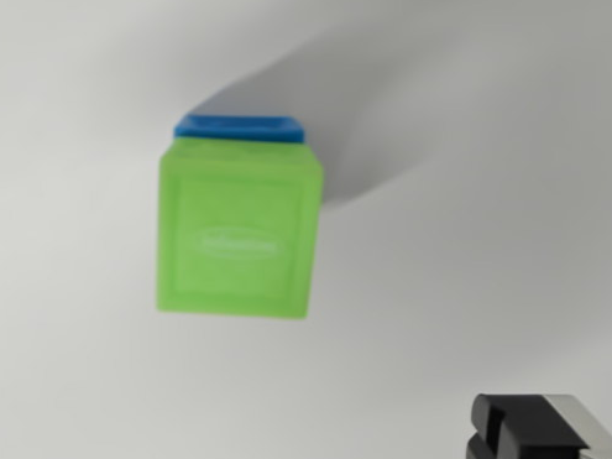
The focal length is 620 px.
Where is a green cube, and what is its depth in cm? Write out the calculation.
Pixel: (240, 202)
Edges: (160, 222), (315, 231)
Size in pixels = √((315 − 160)² + (231 − 222)²) = 155 px
Physical size ≈ 5.2 cm
Depth = focal length × physical size / size in pixels = 620 × 5.2 / 155 = 20.8 cm
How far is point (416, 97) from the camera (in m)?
0.299
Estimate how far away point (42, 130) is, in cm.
30.5
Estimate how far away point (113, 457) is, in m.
0.357
